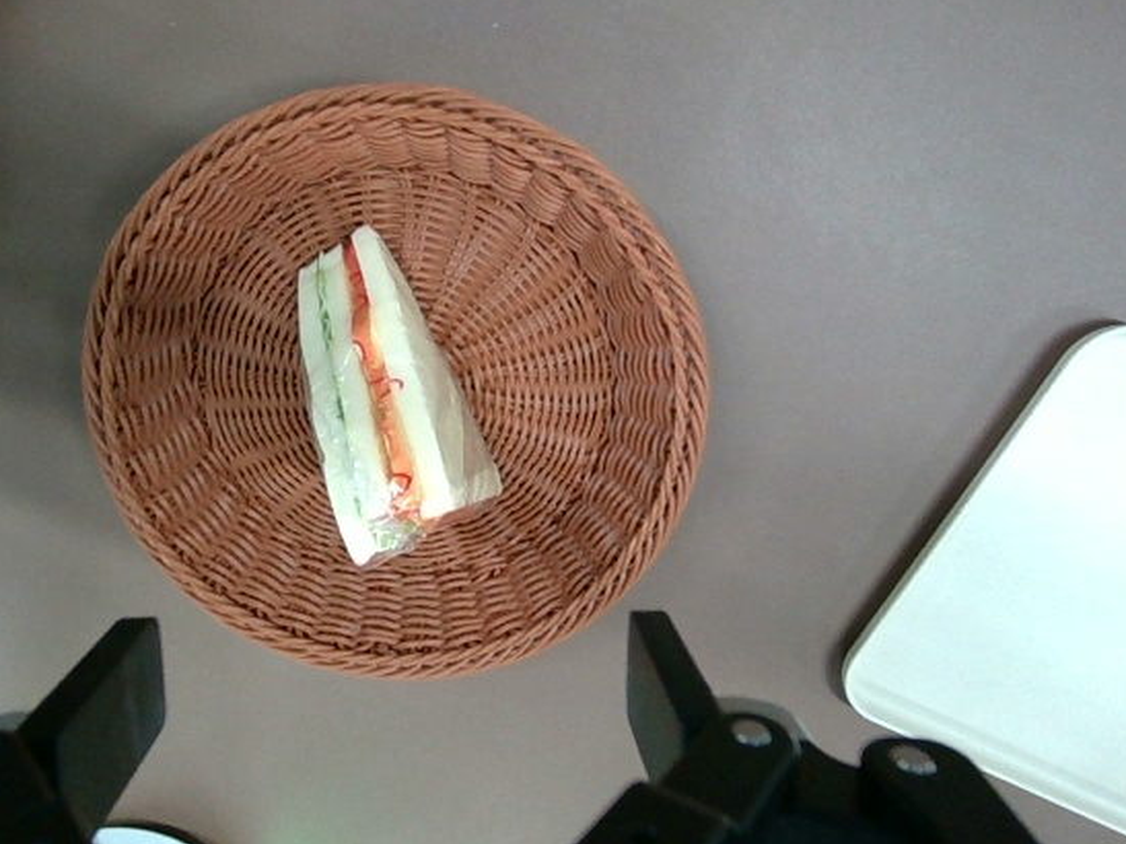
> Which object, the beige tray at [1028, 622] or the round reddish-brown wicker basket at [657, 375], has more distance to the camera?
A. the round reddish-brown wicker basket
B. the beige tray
B
